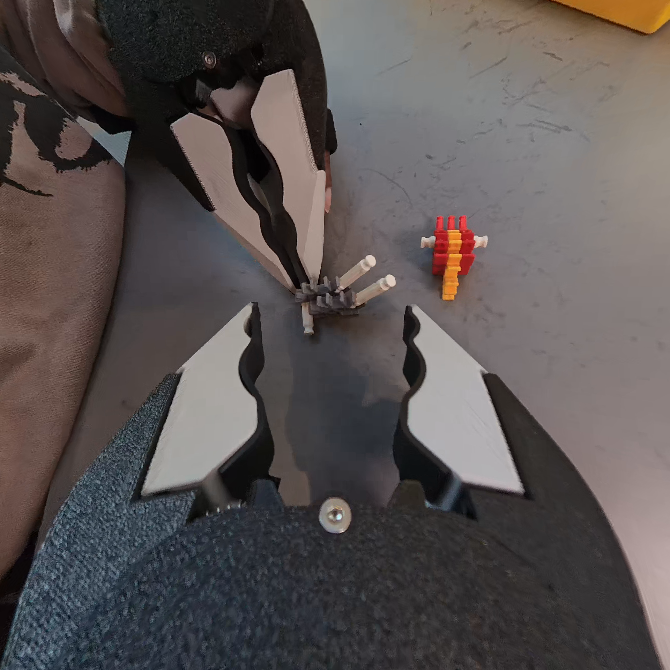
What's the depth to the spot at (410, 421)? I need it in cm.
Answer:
7.5
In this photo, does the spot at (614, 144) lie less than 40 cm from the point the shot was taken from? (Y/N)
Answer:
Y
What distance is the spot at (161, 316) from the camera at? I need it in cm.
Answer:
20.4
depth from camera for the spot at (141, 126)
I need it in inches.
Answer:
5.4
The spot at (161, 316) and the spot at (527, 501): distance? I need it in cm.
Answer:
22.6
